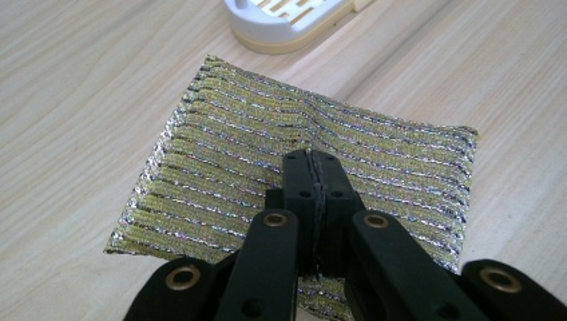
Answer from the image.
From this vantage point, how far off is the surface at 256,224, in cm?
approximately 7.2 centimeters
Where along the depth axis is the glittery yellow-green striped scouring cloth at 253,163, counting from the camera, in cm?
approximately 14.2 centimeters
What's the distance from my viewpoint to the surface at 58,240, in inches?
approximately 6.4 inches
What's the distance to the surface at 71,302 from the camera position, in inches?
approximately 5.9 inches
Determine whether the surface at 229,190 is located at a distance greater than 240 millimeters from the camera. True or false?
false
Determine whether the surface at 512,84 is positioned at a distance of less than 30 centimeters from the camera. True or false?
true
